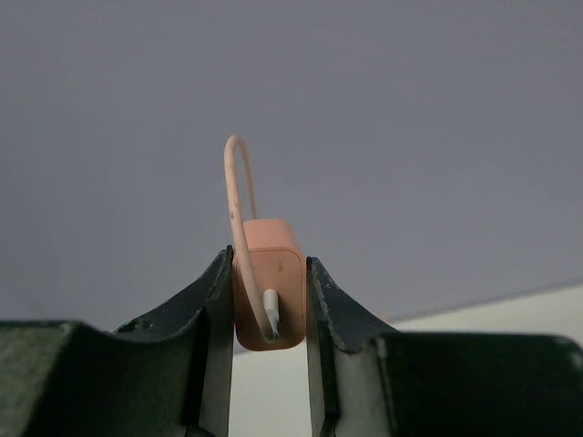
[request] From the camera, how far is the spot at pixel (x=191, y=421)? A rough figure will do.
[reply] 7 centimeters
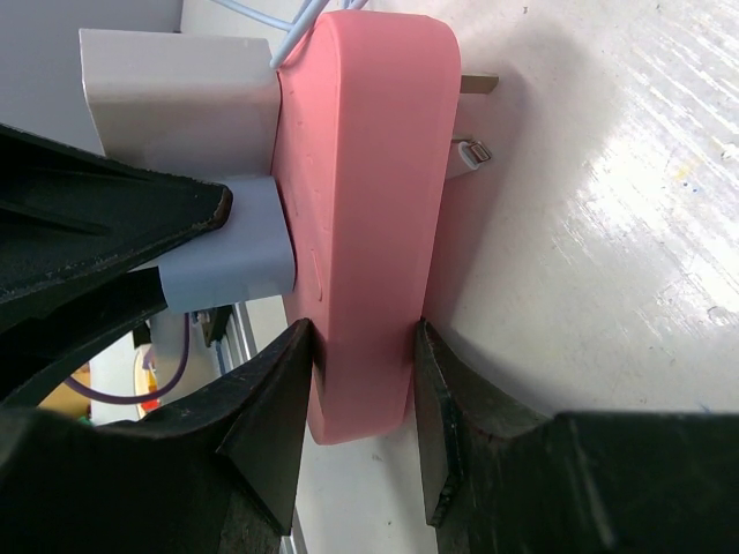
[request] From the camera, how far is the spot at pixel (x=400, y=200)? A rough figure will do.
[reply] 11 centimeters
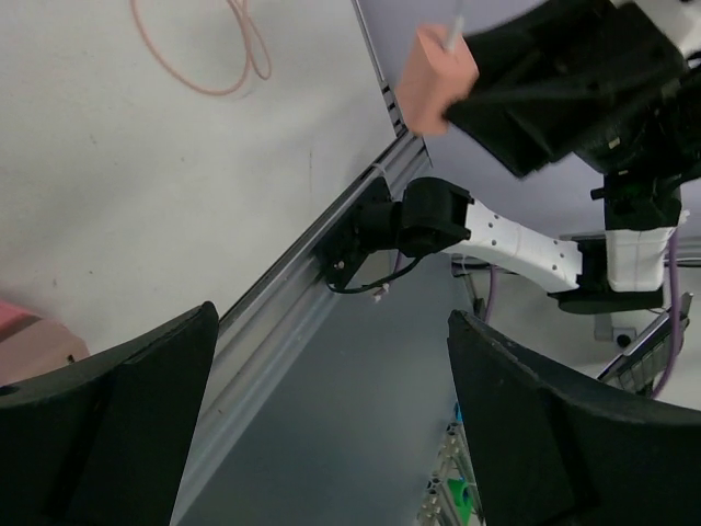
[request] From the camera, how far is the spot at pixel (x=317, y=476)? A rough figure will do.
[reply] 50 centimeters
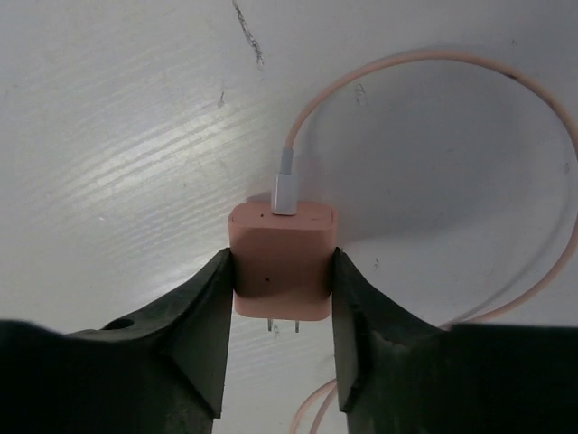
[request] From the camera, how far is the spot at pixel (x=132, y=317)? A rough figure will do.
[reply] 8 centimeters
